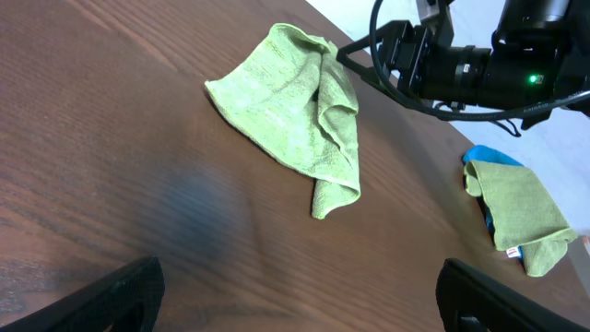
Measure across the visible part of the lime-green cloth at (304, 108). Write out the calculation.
Physical size ~ 18.8 cm
Opposite edges: (253, 52), (358, 168)
Size in the image = sqrt((358 - 253)**2 + (168 - 52)**2) = 156 px
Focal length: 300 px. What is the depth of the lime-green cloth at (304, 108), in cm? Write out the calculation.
Distance = focal length * physical size / size in the image = 300 * 18.8 / 156 = 36.2 cm
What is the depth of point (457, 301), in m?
0.083
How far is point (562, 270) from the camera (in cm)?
75.2
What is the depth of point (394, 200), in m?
0.420
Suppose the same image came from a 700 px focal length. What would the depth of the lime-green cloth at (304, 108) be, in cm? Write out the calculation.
Distance = focal length * physical size / size in the image = 700 * 18.8 / 156 = 84.4 cm
